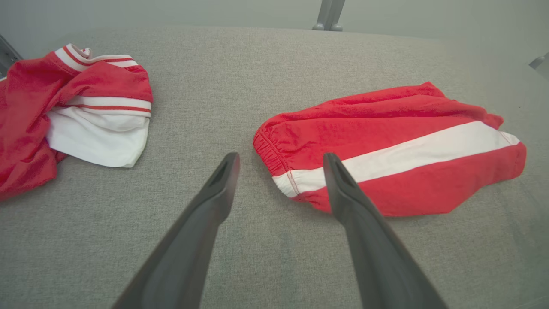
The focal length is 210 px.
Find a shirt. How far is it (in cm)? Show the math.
Position in the image: (86, 107)
Opposite edges: (51, 52), (79, 158)
Span in the image = √((79 − 51)² + (158 − 52)²) = 110 px
Real span ≈ 10.6 cm
Distance from the camera = focal length × real span ÷ span in the image = 210 × 10.6 ÷ 110 = 20.2 cm
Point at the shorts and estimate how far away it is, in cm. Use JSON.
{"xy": [385, 142], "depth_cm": 20.9}
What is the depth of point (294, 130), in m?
0.20
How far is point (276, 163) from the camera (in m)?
0.19
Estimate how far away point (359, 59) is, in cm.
35.5
